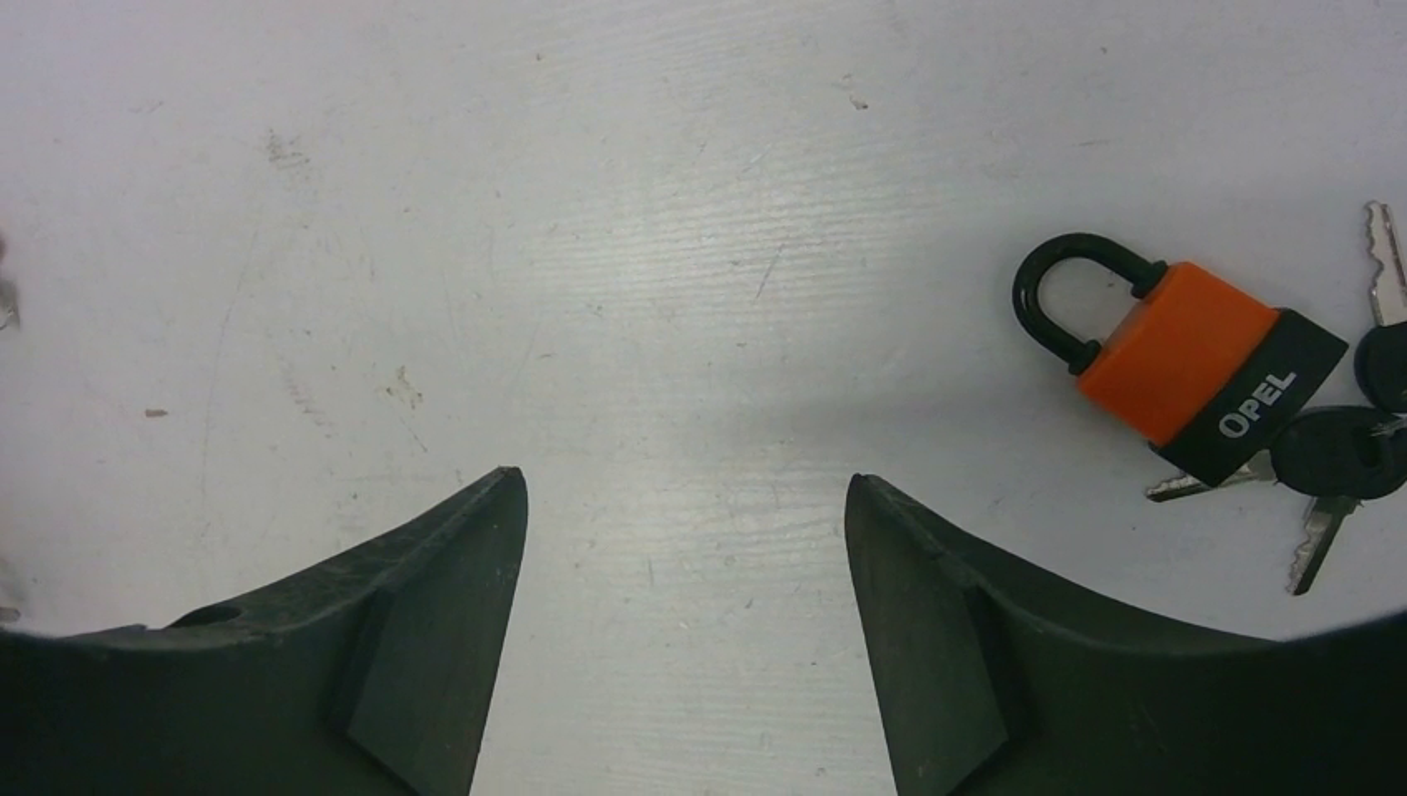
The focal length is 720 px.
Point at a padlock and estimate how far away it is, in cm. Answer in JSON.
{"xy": [1213, 364], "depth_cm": 17.8}
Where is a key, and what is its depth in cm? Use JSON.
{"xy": [1331, 509], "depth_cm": 19.4}
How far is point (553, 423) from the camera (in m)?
0.253
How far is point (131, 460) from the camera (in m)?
0.311
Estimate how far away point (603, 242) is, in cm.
23.7
